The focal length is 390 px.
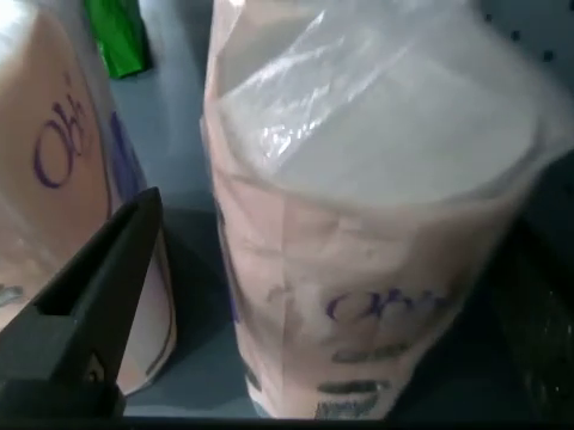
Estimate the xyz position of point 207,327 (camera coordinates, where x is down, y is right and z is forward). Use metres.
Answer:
(0.069, -0.049, 0.242)

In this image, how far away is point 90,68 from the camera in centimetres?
17.0

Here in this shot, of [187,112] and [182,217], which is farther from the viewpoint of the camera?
[187,112]

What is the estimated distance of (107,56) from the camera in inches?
16.64

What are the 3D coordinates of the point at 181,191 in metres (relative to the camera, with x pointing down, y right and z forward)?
(-0.020, -0.091, 0.337)

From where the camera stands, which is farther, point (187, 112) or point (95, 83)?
point (187, 112)

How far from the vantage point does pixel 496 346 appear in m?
0.23

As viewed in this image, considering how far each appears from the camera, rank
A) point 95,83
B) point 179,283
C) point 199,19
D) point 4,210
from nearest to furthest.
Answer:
point 4,210 < point 95,83 < point 179,283 < point 199,19

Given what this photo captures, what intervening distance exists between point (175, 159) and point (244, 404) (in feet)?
0.76

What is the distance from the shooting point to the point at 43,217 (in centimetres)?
12.6

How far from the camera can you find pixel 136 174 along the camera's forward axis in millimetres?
232

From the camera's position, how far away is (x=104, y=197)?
0.523 ft

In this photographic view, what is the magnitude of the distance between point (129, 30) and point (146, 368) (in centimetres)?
36.9

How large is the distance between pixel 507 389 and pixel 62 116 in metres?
0.25

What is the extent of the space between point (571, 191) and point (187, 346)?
22.8 centimetres

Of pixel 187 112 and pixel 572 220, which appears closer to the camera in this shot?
pixel 572 220

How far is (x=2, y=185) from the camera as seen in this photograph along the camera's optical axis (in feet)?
0.36

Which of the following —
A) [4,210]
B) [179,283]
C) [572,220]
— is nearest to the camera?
[4,210]

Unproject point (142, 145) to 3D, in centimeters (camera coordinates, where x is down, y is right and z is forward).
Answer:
(-6.7, -13.8, 37.7)

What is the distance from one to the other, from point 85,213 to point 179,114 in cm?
29.0

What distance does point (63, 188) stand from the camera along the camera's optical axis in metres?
0.13

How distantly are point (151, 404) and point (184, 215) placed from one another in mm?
151

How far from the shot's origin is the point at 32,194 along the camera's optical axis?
0.392 ft
